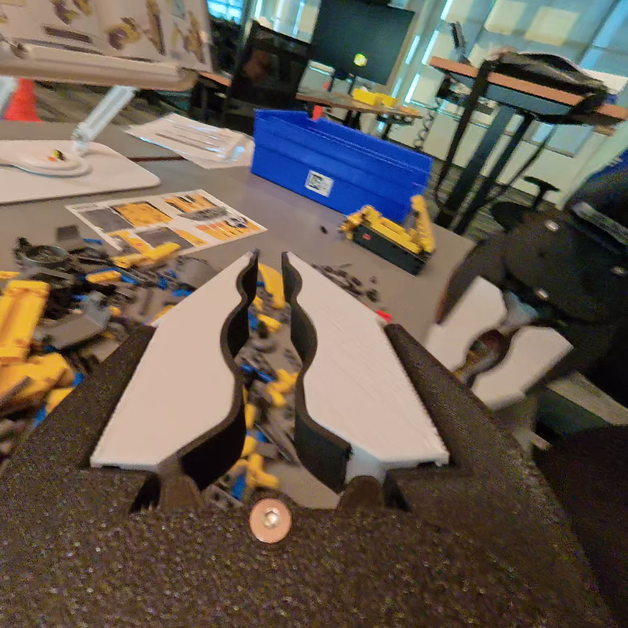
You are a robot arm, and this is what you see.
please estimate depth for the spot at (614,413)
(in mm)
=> 570 millimeters.
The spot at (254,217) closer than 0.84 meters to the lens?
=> Yes
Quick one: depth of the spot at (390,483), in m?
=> Somewhere near 0.066 meters.
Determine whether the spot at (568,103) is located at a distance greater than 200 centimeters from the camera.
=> No
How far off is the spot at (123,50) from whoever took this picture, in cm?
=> That's 32.0 centimeters.
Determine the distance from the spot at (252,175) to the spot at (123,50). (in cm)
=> I'd say 31.2 centimeters.
